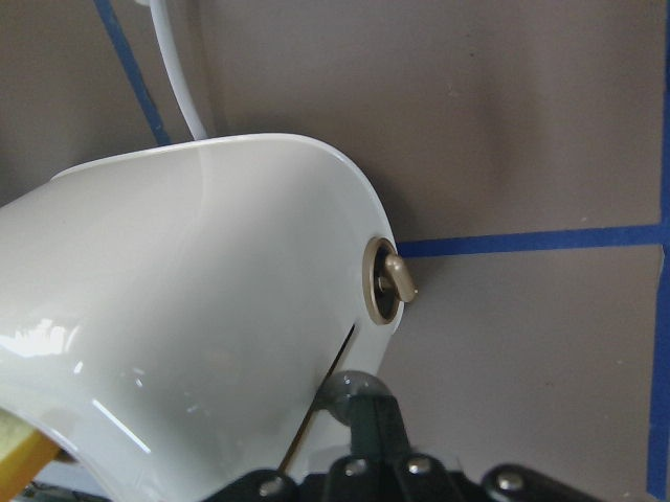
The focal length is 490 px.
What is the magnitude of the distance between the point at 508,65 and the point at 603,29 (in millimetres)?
35

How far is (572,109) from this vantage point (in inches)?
7.71

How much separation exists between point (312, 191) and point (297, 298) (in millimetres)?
47

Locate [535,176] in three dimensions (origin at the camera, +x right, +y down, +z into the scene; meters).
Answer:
(0.087, -0.033, 0.214)

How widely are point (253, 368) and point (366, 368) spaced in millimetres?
66

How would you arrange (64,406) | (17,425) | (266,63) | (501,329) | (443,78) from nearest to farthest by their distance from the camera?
(64,406) → (17,425) → (443,78) → (266,63) → (501,329)

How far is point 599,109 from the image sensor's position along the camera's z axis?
0.631 feet

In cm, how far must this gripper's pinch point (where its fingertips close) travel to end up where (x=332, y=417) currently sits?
1.6

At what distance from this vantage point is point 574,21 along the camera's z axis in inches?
7.08

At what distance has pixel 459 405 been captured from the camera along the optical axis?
30.4 cm

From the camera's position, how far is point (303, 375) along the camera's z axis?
0.163m

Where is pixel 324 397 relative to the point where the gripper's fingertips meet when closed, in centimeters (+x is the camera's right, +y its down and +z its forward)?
(-1.6, -0.8, 0.5)

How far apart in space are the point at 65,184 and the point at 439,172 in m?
0.192

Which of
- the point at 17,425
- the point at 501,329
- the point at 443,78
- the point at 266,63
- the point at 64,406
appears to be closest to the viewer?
the point at 64,406

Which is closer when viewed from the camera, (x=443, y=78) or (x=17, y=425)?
(x=17, y=425)

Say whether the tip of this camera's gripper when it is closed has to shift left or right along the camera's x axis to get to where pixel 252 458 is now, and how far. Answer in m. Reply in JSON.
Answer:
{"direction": "left", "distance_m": 0.037}

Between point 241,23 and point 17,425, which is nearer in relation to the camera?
point 17,425

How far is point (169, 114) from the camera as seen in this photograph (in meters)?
0.264

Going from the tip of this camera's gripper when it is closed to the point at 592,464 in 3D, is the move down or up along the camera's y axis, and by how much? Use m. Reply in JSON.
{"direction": "down", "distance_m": 0.072}

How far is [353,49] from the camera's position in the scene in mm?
213

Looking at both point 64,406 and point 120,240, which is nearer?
point 64,406

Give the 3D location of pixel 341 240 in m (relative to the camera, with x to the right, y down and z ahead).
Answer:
(0.002, -0.004, 0.194)

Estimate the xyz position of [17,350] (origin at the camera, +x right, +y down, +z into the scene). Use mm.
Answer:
(-86, 27, 131)

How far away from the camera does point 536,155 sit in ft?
0.688

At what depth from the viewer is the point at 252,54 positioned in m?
0.229

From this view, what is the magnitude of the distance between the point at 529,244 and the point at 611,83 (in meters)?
0.078

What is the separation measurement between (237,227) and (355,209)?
60 millimetres
